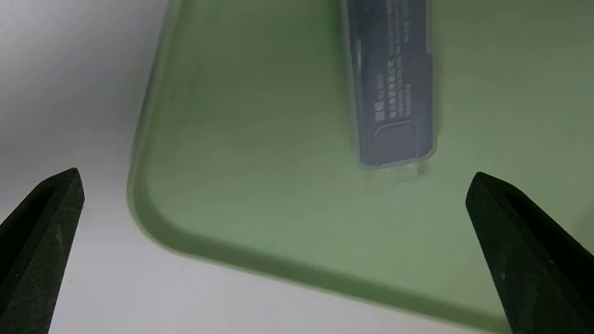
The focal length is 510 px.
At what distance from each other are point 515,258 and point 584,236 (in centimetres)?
21.3

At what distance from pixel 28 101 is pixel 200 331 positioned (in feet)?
0.516

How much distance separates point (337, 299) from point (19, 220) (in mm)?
219

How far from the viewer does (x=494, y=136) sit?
25.0cm

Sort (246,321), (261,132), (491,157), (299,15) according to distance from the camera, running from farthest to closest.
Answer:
1. (246,321)
2. (491,157)
3. (261,132)
4. (299,15)

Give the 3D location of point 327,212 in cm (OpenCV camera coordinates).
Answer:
(1.5, 2.3, 25.8)

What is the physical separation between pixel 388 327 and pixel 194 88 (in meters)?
0.181

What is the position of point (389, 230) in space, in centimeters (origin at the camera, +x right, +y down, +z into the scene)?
(4.7, 3.3, 26.7)

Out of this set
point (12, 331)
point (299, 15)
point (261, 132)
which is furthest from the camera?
point (261, 132)

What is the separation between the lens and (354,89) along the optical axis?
0.218m

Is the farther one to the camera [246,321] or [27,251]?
[246,321]

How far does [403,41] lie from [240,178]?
9.3 cm

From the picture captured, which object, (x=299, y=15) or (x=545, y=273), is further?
(x=299, y=15)

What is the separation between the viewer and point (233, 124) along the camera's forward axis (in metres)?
0.230

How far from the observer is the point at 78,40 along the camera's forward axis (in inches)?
8.12

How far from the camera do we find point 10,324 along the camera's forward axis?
73mm

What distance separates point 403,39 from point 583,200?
13.8 cm

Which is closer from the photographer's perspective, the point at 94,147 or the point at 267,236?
the point at 94,147

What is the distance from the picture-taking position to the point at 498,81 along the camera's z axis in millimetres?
239

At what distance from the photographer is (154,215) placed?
0.245m

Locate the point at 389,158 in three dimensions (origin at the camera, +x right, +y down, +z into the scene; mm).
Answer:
(40, -3, 232)

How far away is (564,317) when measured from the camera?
85 mm

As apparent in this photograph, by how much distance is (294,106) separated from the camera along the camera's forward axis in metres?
0.231
